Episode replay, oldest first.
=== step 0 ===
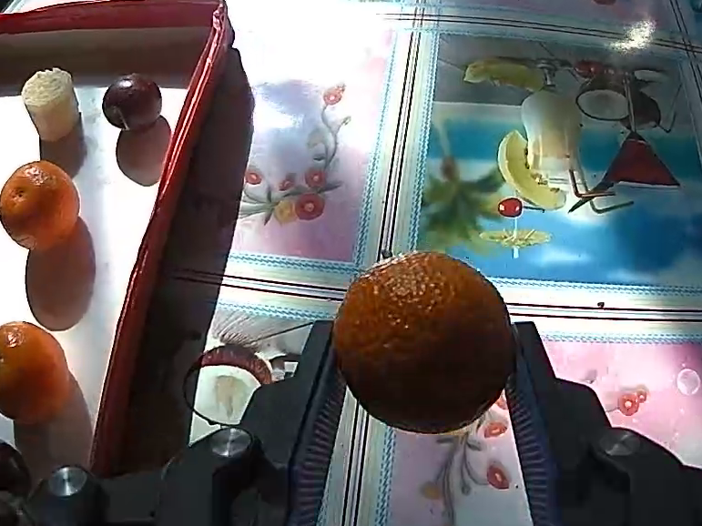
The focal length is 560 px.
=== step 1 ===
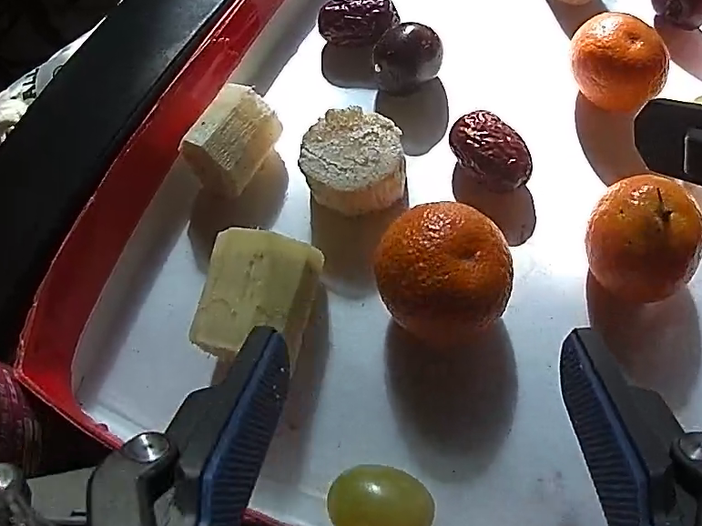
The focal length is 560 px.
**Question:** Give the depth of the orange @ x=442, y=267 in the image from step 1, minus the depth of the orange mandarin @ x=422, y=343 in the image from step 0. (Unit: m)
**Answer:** 0.034 m.

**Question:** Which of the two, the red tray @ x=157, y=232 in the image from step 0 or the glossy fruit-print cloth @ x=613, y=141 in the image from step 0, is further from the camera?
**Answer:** The glossy fruit-print cloth.

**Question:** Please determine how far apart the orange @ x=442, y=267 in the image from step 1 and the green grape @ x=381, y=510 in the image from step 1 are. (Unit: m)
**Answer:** 0.061 m.

